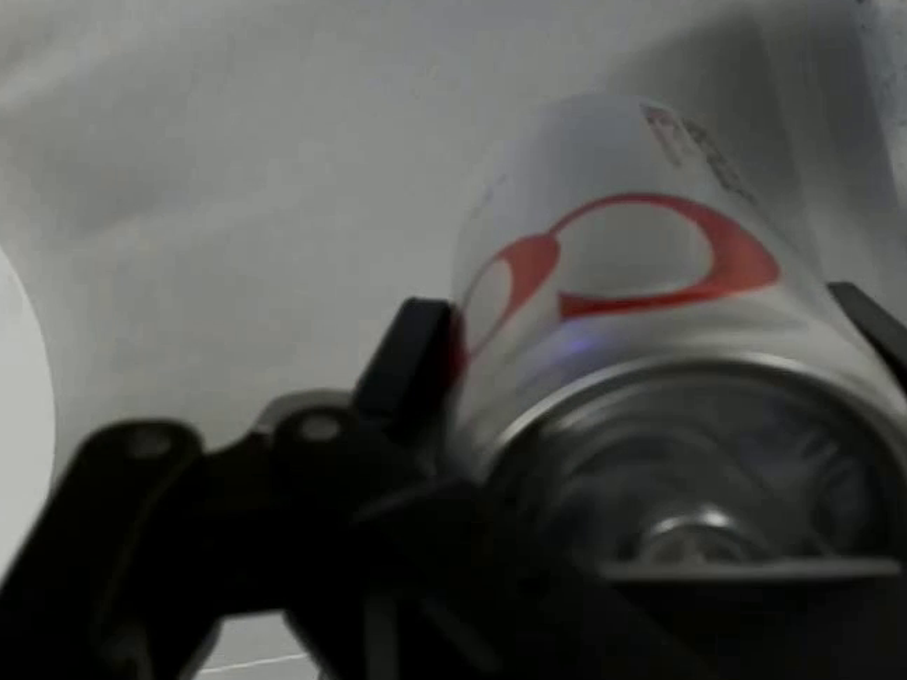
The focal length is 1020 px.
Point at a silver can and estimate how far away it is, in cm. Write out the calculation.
Location: (623, 254)
Edge pixels: (459, 335), (862, 335)
Size in pixels = 862 - 459 = 403 px
Physical size ≈ 5.4 cm
Depth = focal length * physical size / size in pixels = 1020 * 5.4 / 403 = 13.7 cm
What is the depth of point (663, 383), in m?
0.12
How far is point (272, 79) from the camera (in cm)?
27.7
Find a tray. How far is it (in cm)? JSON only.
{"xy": [316, 31], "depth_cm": 26.8}
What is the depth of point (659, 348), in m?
0.12
